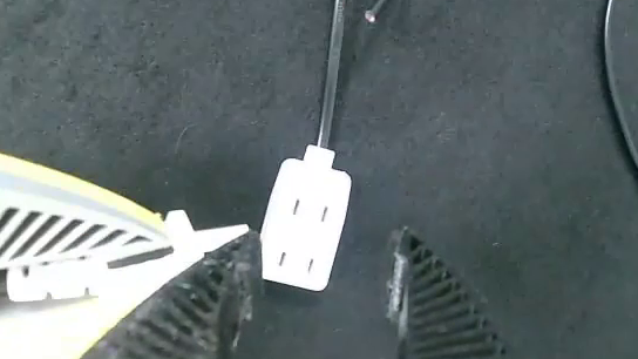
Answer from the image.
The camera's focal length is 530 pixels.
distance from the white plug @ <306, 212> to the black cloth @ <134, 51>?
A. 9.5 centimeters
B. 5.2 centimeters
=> A
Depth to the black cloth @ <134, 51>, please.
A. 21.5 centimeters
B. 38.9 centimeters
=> A
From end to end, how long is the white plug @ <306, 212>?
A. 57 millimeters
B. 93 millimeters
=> A
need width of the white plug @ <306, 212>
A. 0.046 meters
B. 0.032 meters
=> B
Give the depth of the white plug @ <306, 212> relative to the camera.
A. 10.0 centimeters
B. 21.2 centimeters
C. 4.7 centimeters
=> B
